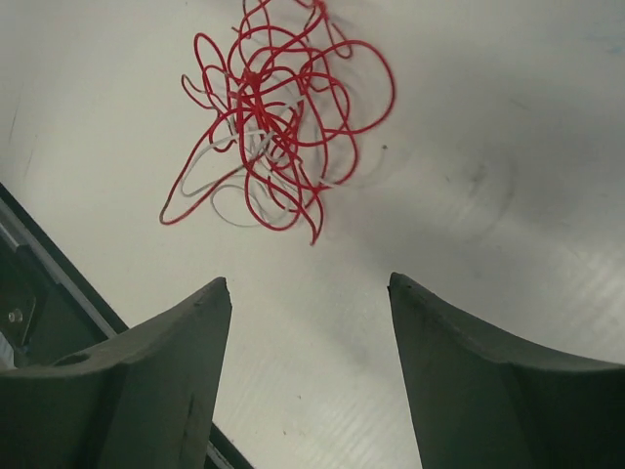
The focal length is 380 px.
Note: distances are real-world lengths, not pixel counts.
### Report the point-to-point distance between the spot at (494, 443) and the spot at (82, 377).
6.9 centimetres

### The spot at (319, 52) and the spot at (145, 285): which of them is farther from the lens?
The spot at (145, 285)

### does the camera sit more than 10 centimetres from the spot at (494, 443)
Nope

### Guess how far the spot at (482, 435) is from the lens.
7.0 centimetres

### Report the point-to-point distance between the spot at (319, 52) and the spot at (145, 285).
21.0 centimetres

